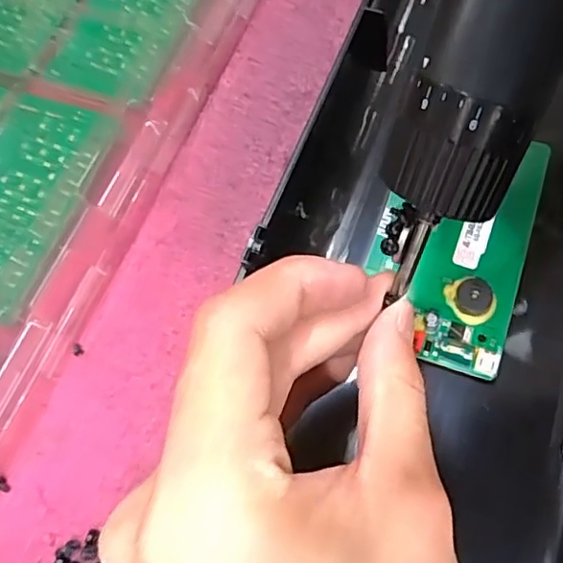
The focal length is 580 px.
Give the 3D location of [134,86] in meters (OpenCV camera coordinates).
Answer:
(-0.073, -0.098, 0.291)

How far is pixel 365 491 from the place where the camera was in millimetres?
130

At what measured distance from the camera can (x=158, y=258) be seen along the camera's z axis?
0.870ft

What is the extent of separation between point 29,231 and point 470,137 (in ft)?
0.691

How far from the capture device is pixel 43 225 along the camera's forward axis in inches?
10.71

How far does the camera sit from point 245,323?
0.428 feet

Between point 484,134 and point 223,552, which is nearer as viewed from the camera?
point 223,552

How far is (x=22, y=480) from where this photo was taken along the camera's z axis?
243 mm

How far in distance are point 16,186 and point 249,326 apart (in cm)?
19.7

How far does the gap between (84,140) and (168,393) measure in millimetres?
128

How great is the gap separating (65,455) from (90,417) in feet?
0.052

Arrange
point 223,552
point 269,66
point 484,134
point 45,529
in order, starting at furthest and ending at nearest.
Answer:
point 269,66, point 45,529, point 484,134, point 223,552

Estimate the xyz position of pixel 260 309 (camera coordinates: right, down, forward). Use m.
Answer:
(-0.004, 0.006, 0.133)

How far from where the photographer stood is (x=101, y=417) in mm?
247

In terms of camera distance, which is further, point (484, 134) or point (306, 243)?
point (306, 243)

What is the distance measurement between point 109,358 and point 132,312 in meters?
0.021

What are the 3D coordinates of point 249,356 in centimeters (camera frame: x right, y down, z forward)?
(-0.6, 1.6, 12.8)

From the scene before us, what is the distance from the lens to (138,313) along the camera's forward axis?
0.258 meters

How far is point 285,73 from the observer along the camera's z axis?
0.292 meters

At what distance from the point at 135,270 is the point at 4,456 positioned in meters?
0.086

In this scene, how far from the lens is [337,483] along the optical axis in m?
0.128

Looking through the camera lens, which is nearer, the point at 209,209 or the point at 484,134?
the point at 484,134

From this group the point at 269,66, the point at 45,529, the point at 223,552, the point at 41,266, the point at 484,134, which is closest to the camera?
the point at 223,552
